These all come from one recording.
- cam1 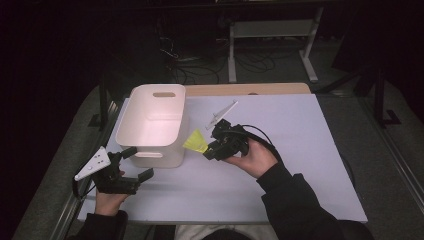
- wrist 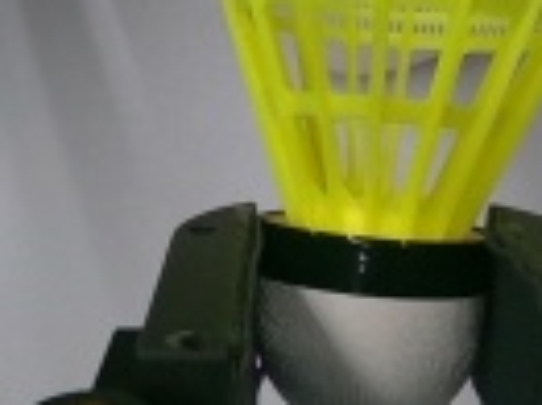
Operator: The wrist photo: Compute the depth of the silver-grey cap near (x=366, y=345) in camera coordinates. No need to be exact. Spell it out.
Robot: Eighty-one millimetres.
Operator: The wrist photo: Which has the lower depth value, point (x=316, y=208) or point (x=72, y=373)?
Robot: Point (x=316, y=208).
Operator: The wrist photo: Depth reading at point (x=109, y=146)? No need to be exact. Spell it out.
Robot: Two hundred seventy-five millimetres.
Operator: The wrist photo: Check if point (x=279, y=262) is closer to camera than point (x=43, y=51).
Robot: Yes.
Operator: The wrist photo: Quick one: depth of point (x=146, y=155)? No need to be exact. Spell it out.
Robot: Two hundred seventy-two millimetres.
